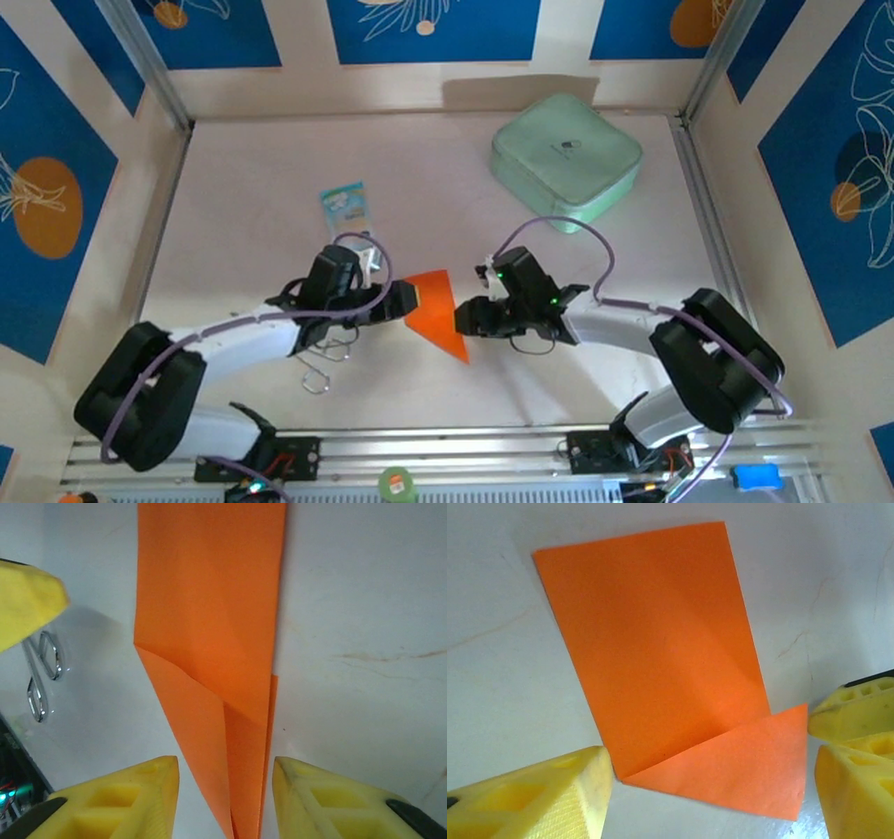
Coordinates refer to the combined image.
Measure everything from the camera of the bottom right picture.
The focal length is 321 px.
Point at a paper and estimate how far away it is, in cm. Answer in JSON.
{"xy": [659, 651], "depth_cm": 14.8}
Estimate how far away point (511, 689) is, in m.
0.108
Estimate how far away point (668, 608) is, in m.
0.152
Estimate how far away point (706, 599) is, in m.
0.169
